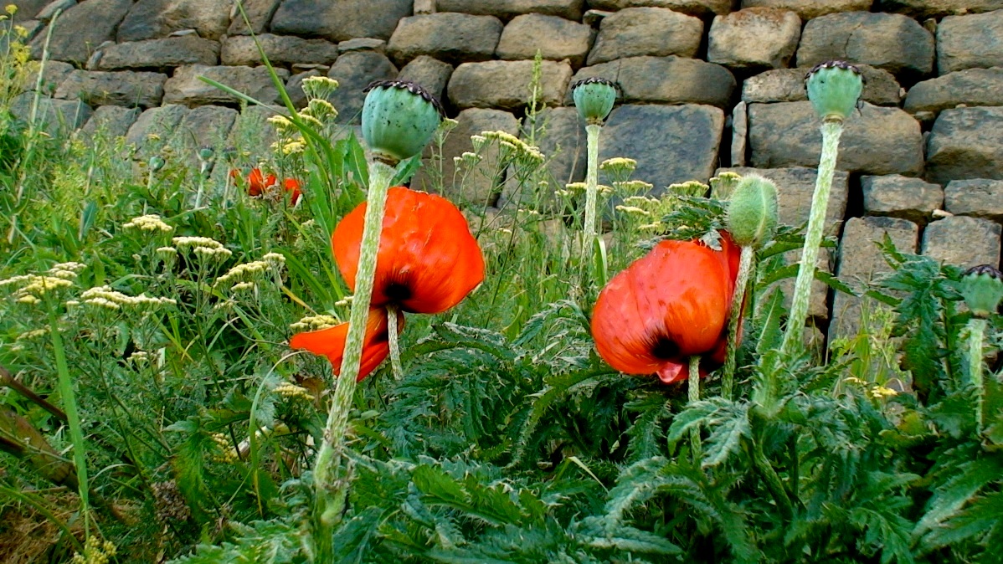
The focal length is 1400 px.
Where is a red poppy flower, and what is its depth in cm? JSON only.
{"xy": [668, 310], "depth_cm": 66.0}
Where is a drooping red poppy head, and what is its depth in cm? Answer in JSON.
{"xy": [415, 253], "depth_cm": 73.7}
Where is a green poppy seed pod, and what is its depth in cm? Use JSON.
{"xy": [398, 120], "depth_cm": 57.7}
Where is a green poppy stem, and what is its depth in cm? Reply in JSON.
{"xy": [814, 235], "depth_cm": 62.8}
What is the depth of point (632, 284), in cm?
68.7
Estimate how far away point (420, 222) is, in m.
0.742
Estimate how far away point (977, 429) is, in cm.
63.0
